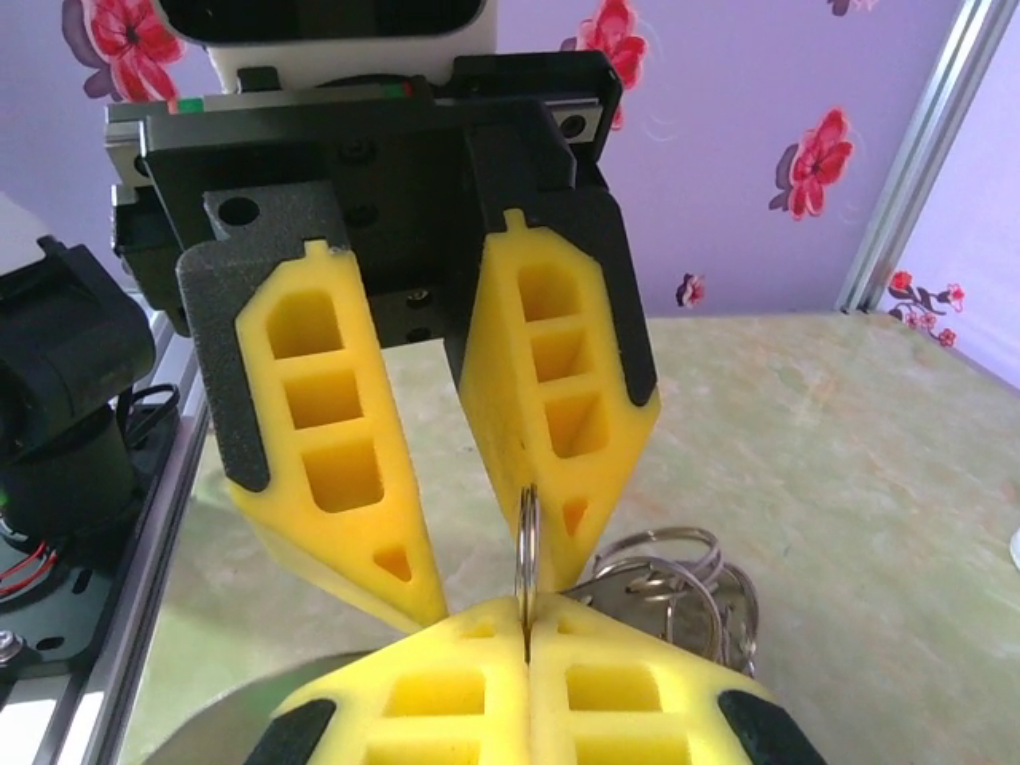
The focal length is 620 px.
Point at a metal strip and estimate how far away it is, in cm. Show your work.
Location: (890, 215)
Endpoints: (903, 143), (942, 161)
Span in pixels = sqrt((942 - 903)^2 + (161 - 143)^2) = 43 px
Physical span ≈ 4.6 cm
Distance from the camera = focal length * physical span / span in pixels = 620 * 4.6 / 43 = 66.3 cm
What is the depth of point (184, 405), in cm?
45.3
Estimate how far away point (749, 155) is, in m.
0.666
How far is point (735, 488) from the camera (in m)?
0.432
